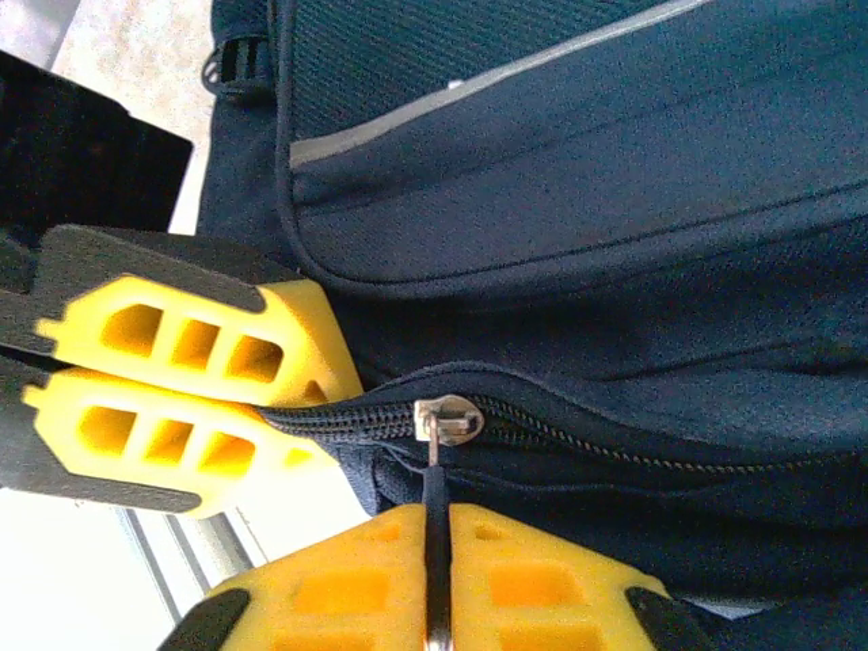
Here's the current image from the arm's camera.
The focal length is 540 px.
Please indicate whether the robot's gripper is to the left or right of the zip @ (x=507, y=426) in the image.
=> Left.
As seen from the wrist camera, should the bag @ (x=574, y=217) be pushed left or right so that it lines up with the gripper?
=> Left.
With respect to the picture, does the bag @ (x=574, y=217) head down or up to reach the zip @ (x=507, y=426)?
=> Down.
